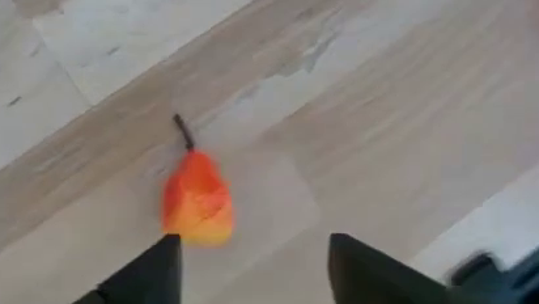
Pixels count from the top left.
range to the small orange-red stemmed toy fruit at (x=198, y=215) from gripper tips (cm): 5
